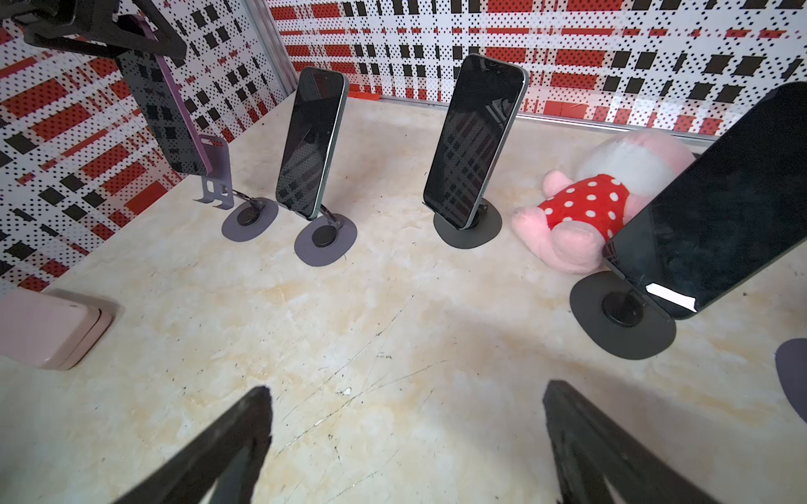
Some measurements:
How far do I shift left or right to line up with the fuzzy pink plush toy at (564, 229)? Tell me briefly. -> 0.138 m right, approximately.
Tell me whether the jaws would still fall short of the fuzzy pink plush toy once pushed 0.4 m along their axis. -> no
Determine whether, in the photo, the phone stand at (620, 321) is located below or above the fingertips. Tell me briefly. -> In the photo, the phone stand at (620, 321) is above the fingertips.
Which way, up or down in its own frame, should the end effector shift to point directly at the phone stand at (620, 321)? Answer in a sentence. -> You'd move down.
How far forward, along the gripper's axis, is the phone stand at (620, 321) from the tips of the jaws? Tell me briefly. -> 0.140 m from the fingertips.
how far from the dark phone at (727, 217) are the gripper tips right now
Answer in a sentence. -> That's about 0.243 m.
